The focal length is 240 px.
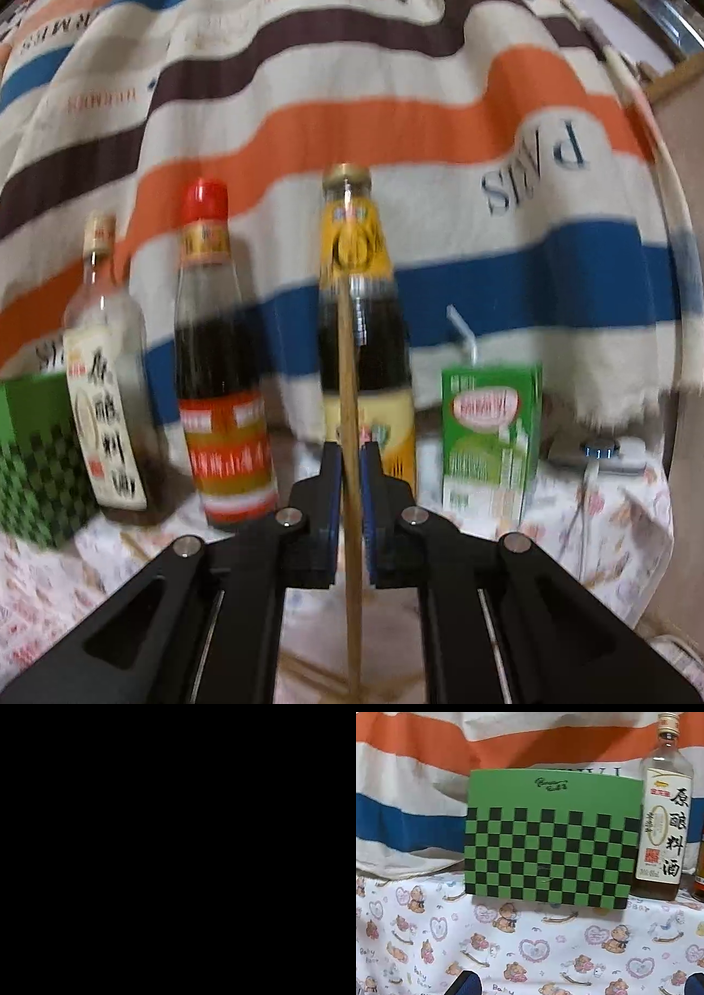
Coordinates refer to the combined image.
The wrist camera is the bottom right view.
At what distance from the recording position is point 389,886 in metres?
0.31

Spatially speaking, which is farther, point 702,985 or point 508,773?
point 508,773

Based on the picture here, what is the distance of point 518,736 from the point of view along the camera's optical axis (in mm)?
300

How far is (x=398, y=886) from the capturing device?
306 millimetres

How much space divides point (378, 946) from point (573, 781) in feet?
1.24

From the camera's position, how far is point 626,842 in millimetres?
219

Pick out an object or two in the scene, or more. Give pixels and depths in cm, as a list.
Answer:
- printed tablecloth [543, 955]: 26.8 cm
- green checkered box [553, 840]: 23.3 cm

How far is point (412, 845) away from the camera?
12.96 inches

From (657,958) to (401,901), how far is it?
0.35m

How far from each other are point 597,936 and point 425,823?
270 mm

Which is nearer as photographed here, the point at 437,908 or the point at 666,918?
the point at 666,918

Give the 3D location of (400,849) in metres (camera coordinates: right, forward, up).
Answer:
(-0.195, 0.327, 0.015)

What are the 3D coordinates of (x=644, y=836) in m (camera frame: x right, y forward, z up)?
(0.134, 0.266, 0.024)

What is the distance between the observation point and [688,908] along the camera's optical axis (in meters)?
0.23

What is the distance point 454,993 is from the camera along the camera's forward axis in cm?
8.5

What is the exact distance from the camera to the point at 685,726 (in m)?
0.27

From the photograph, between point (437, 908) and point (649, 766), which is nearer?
point (649, 766)

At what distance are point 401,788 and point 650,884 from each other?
35.9 centimetres
